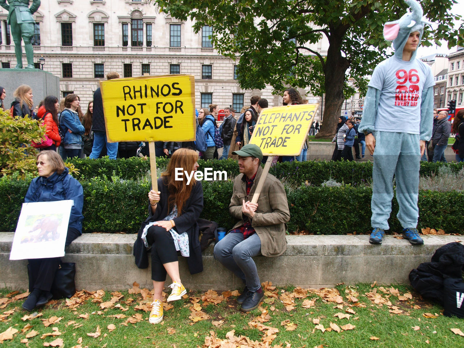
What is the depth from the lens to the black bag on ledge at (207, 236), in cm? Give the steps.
Edges: (199, 218), (202, 251)
Physical size across the view ≈ 36.6 cm
Size in pixels = √((202 − 199)² + (251 − 218)²) = 33 px
Focal length ≈ 340 px
Depth = focal length × physical size / size in pixels = 340 × 36.6 / 33 = 377.1 cm
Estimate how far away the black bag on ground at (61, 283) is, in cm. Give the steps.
Edges: (63, 262), (63, 298)
Physical size across the view ≈ 38.4 cm
Size in pixels = 298 − 262 = 36 px
Depth = focal length × physical size / size in pixels = 340 × 38.4 / 36 = 362.7 cm
